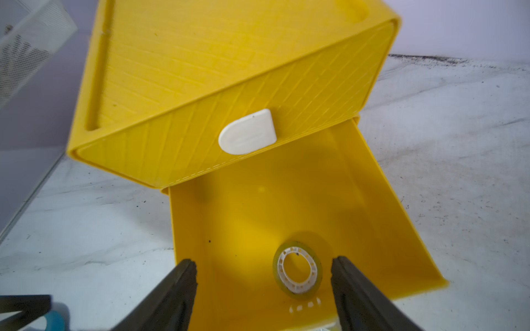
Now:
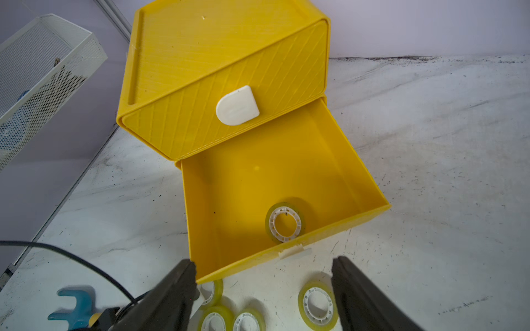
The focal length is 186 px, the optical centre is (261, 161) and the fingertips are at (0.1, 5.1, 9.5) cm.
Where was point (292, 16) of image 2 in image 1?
[339, 7]
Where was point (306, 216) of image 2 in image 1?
[323, 261]
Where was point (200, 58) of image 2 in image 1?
[197, 59]
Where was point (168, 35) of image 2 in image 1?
[150, 14]
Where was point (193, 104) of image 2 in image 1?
[186, 129]
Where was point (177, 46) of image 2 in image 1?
[162, 34]
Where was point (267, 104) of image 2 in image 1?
[286, 126]
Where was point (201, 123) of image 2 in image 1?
[196, 149]
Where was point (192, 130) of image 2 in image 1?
[183, 157]
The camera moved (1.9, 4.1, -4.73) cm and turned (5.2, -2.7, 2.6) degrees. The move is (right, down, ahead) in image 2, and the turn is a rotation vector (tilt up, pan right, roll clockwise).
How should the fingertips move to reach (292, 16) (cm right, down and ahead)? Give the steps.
Same point in image 1: (339, 7)
Lens distortion: small
Corrected for the turn = (339, 7) rotated by (-5.2, 2.7, -2.6) degrees = (337, 28)
Shift in x = 337 - 292 = 45 px
Pixels from centre = 337 - 261 = 76 px
Depth = (focal length × move right - pixels from centre × move ahead) / shift = (186 × 1.9 - 76 × (-4.73)) / 45 = (353.4 - (-359.48)) / 45 = 712.88 / 45 = 15.8 cm
Right of the camera ≈ 2.6 cm
Down from the camera ≈ -11.5 cm
Offset = (right, down, depth) - fingertips = (2.6, -11.5, 15.8) - (0.1, 5.1, 9.5) = (2.5, -16.6, 6.3) cm
Would the fingertips close on that exact spot? no
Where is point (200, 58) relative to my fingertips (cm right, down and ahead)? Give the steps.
Same point in image 1: (197, 59)
Lens distortion: small, but non-square pixels can throw off triangulation
Depth by eye ≈ 16.6 cm
Right of the camera ≈ -5.5 cm
Down from the camera ≈ -8.6 cm
Offset = (right, down, depth) - fingertips = (-5.5, -8.6, 16.6) - (0.1, 5.1, 9.5) = (-5.6, -13.7, 7.1) cm
Would the fingertips close on that exact spot? no
